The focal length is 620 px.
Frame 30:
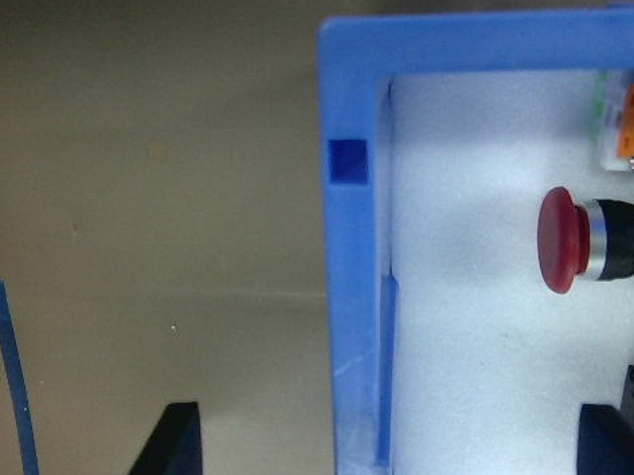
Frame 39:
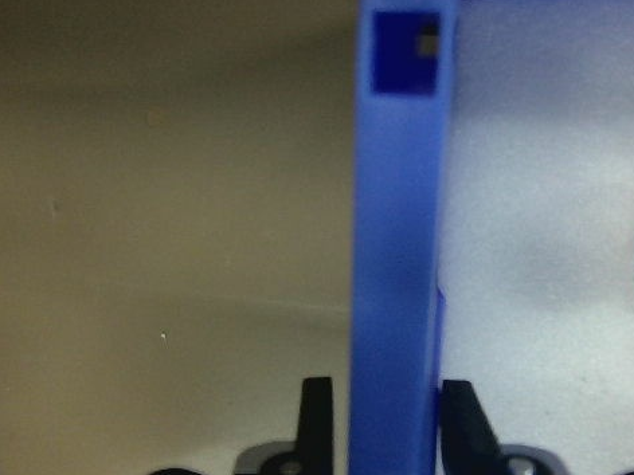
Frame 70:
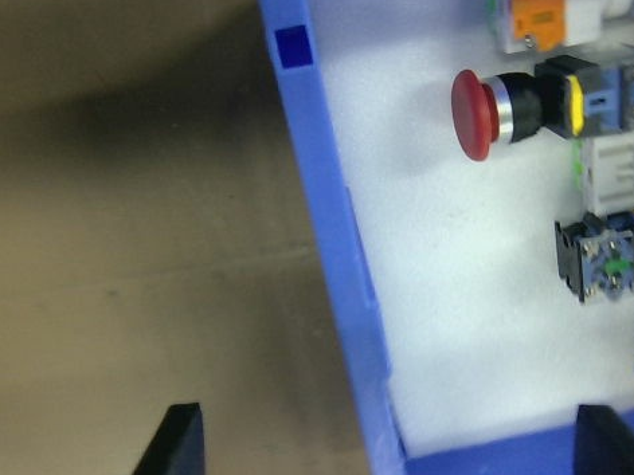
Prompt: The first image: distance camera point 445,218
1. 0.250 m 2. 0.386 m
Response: 1. 0.250 m

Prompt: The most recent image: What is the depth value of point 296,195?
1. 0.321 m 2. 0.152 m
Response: 1. 0.321 m

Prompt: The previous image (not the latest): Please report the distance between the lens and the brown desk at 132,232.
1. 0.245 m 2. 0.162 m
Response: 1. 0.245 m

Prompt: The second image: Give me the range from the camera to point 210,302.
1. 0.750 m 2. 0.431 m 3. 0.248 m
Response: 3. 0.248 m

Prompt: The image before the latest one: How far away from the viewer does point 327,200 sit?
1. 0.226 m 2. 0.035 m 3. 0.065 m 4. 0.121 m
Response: 1. 0.226 m

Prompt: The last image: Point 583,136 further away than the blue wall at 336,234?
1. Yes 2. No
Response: 1. Yes

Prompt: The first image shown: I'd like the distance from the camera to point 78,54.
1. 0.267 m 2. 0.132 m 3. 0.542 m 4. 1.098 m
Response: 1. 0.267 m

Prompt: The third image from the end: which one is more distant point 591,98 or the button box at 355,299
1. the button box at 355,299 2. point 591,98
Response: 2. point 591,98

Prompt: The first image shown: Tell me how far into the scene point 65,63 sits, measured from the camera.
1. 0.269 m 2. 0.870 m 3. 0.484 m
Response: 1. 0.269 m

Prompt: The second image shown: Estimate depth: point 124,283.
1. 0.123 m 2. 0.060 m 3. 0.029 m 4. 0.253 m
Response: 4. 0.253 m

